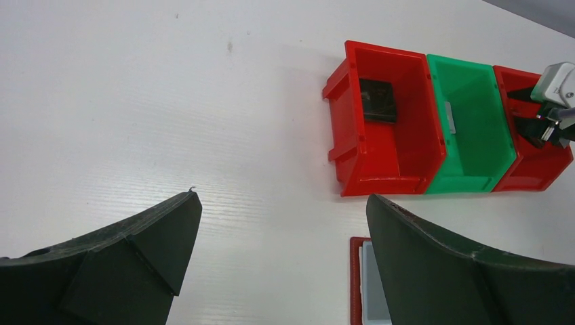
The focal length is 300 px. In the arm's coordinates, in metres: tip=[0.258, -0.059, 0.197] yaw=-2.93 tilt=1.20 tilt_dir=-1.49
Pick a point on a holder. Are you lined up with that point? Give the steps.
Holder: pixel (381, 152)
Going straight down, the gripper lands at: (234, 226)
Offset right in the image ≈ 0.198 m
Offset up in the image ≈ 0.109 m
Image right, in the arm's axes = (cos(yaw), sin(yaw)) = (cos(-2.93), sin(-2.93)) = (-0.978, -0.210)
Image up, in the arm's axes = (-sin(yaw), cos(yaw)) = (0.210, -0.978)
Move = offset right × image right + offset up × image up = 0.198 × (-0.978, -0.210) + 0.109 × (0.210, -0.978) = (-0.171, -0.148) m
New position = tip + move = (0.258, -0.059) + (-0.171, -0.148) = (0.087, -0.207) m
Length of the move = √((-0.171)² + (-0.148)²) = 0.226 m
Lined up (within 0.02 m)? 0.226 ≥ 0.02, so no
